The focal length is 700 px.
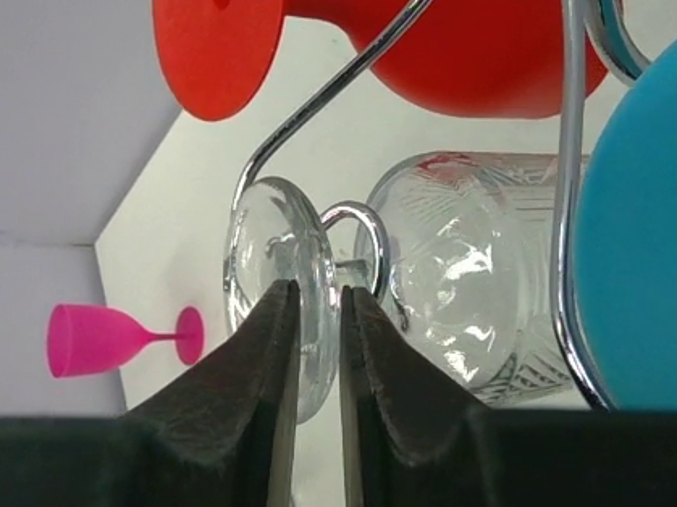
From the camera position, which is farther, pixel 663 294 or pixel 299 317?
pixel 299 317

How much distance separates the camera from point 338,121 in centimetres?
68.8

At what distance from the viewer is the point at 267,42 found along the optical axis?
184 mm

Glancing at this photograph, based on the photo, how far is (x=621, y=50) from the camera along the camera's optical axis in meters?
0.18

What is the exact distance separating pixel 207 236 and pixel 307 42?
280 mm

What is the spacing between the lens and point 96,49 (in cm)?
81.3

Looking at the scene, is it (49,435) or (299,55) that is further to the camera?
(299,55)

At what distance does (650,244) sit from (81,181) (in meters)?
1.02

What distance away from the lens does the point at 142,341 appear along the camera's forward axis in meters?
0.84

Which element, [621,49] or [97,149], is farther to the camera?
[97,149]

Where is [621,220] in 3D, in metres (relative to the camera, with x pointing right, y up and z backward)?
(0.041, 0.005, -0.102)

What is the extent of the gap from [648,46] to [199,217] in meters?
0.60

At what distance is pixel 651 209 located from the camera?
0.325ft

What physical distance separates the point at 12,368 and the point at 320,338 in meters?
0.97

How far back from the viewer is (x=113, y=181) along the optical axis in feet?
3.43

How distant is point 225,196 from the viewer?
848mm

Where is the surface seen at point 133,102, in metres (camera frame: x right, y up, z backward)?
(-0.272, 0.200, -0.914)
